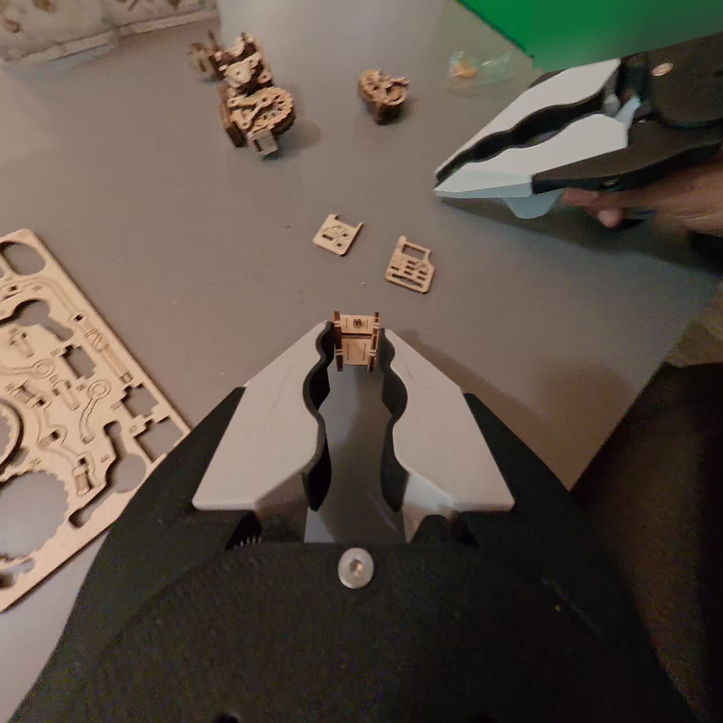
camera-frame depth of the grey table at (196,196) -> 19.8 cm, roughly.
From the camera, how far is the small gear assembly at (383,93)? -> Depth: 23.3 cm.
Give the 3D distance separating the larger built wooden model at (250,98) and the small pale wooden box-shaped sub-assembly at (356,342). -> Around 19.9 cm, point to point.
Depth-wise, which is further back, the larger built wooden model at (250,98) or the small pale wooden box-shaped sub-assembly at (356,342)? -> the larger built wooden model
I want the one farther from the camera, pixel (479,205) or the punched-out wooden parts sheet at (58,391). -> It would be pixel (479,205).
